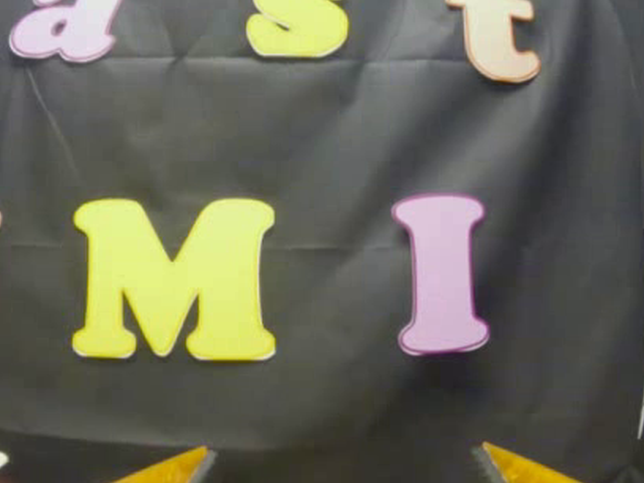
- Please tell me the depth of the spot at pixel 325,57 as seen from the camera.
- 89.1 centimeters.
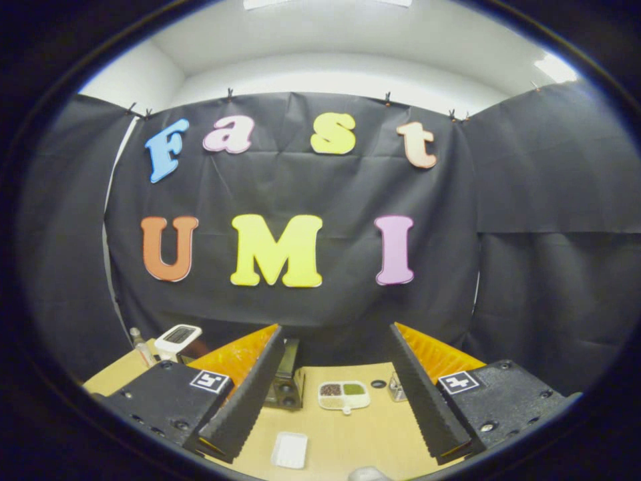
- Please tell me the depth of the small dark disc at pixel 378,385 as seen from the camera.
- 55.0 centimeters.
